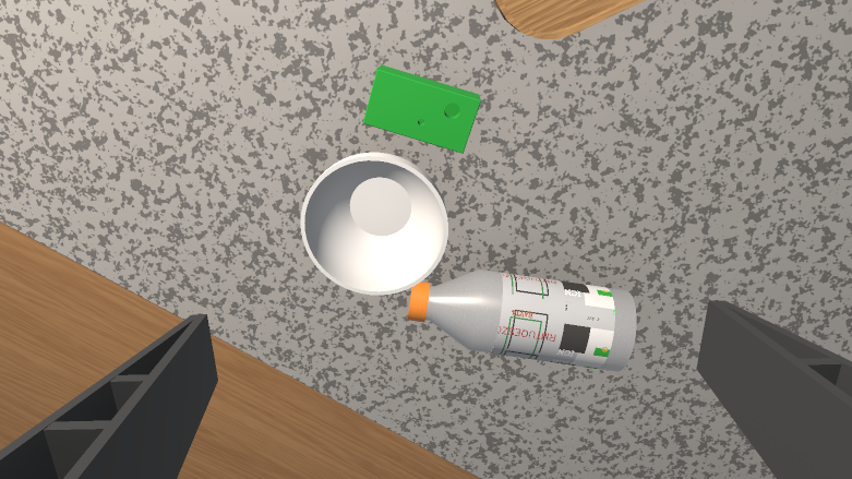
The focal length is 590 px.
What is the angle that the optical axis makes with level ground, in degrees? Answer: ~68°
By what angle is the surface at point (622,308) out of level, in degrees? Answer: ~60°
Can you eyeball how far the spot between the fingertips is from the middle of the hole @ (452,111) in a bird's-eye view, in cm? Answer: ~0.4 centimeters
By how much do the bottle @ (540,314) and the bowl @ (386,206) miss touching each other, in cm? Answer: ~0.5 centimeters
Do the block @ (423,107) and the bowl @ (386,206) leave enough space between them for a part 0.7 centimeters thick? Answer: Yep
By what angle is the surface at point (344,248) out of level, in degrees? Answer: ~52°
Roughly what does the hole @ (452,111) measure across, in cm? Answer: ~1.1 centimeters
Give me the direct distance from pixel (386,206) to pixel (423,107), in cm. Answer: ~8.7 centimeters
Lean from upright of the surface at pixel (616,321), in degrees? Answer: ~50°
